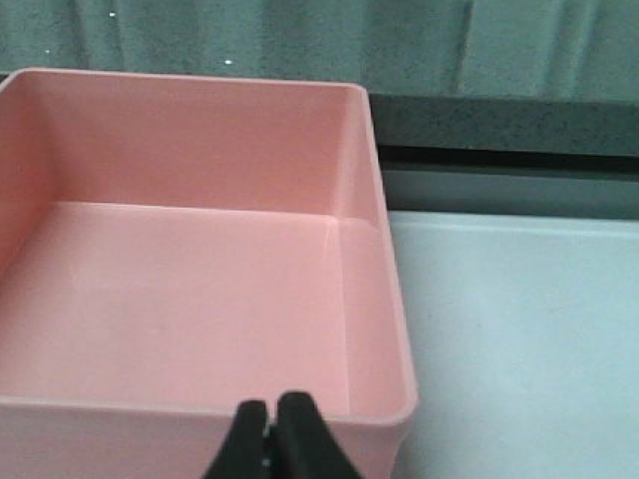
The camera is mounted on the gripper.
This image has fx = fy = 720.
What's the distance to point (206, 288) from the camera position?
(1) 22.8 cm
(2) 87.5 cm
(3) 44.6 cm
(4) 171.5 cm
(3)
Depth estimate for point (280, 223), please.
(1) 25.9 cm
(2) 52.3 cm
(3) 105.6 cm
(2)
Point (25, 229) closer than point (368, 196)?
(1) Yes
(2) No
(2)
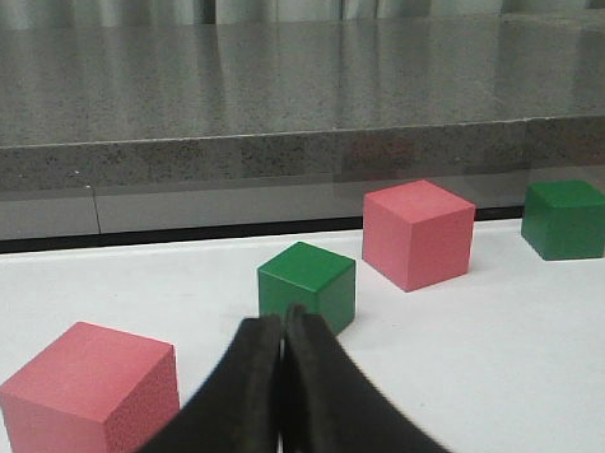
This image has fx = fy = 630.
What's the distance to point (585, 139) from the camera position?
(1) 25.8 cm
(2) 12.3 cm
(3) 54.3 cm
(4) 5.8 cm
(3)
Depth estimate for point (265, 446), please.
(1) 33.8 cm
(2) 8.0 cm
(3) 16.4 cm
(2)
Point (242, 409) closer than point (10, 438)?
(1) No
(2) Yes
(2)
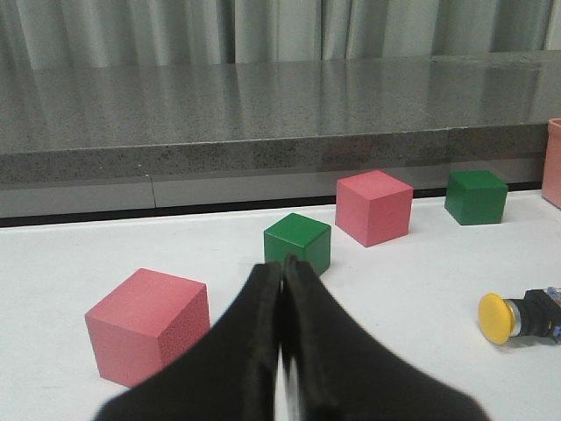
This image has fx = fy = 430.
What's the distance to point (362, 125) from the camera position?
(1) 98.8 cm
(2) 54.6 cm
(2)
Depth estimate for point (496, 323), please.
(1) 49.3 cm
(2) 22.9 cm
(3) 33.6 cm
(3)
Point (534, 239) closer than point (517, 282)?
(1) No
(2) Yes
(1)
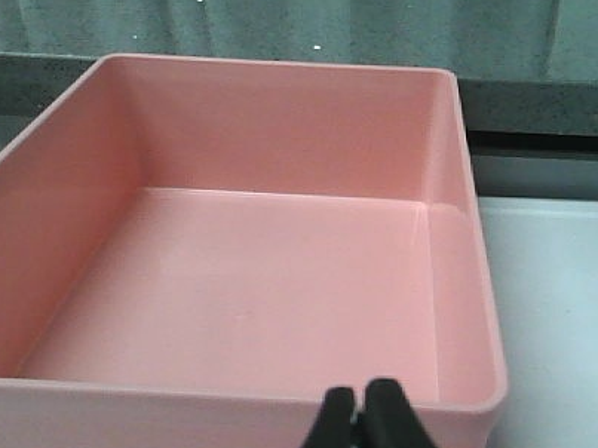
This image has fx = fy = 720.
What's the distance to point (70, 71) from the camera position?
(1) 54.3 cm
(2) 84.5 cm
(1)
Depth estimate for point (217, 322), please.
(1) 89.7 cm
(2) 41.3 cm
(2)
Point (242, 114) closer than point (475, 304)?
(1) No
(2) Yes
(1)
